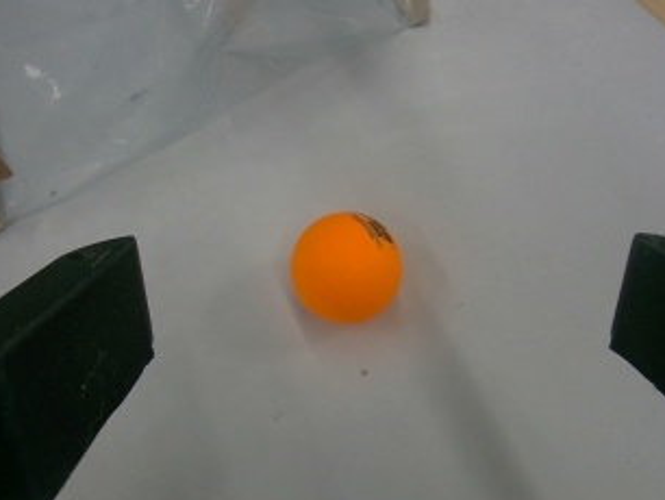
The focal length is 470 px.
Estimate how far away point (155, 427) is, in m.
0.173
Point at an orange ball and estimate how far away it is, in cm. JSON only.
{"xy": [346, 264], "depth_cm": 15.6}
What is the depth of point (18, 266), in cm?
20.4
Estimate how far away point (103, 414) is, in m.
0.073
